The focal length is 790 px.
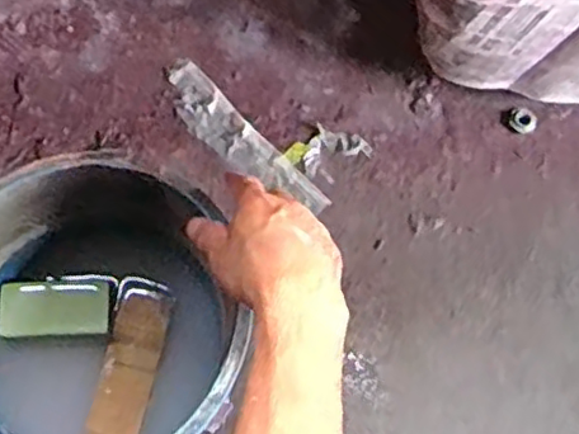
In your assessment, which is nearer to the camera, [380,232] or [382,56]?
[380,232]

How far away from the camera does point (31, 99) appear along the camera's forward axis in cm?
93.1

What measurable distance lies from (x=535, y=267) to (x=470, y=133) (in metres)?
0.18

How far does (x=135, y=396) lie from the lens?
2.287ft

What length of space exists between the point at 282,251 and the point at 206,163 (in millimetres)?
422

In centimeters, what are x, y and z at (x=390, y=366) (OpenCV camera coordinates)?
(10.4, 15.3, 81.8)

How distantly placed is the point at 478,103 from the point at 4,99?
569mm

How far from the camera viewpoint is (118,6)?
3.222ft

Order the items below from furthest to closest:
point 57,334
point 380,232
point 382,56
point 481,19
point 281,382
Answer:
point 382,56 > point 380,232 > point 481,19 > point 57,334 > point 281,382

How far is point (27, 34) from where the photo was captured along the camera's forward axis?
962 millimetres

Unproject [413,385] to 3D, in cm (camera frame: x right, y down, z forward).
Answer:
(12.5, 17.0, 80.5)

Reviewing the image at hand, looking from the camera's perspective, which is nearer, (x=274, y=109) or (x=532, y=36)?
(x=532, y=36)

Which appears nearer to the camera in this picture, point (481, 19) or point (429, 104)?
point (481, 19)

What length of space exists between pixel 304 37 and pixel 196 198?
0.43 metres

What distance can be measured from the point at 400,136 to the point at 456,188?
91 millimetres

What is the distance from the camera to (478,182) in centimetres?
93.1

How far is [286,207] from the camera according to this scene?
1.826ft

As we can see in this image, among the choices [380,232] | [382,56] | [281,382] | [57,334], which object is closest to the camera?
[281,382]

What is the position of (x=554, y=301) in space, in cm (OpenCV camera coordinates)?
(28.8, 9.2, 87.1)

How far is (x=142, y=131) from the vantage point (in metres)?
0.93

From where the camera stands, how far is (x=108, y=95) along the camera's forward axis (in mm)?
945

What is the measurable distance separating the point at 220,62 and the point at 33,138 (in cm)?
24.1

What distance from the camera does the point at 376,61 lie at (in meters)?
0.98
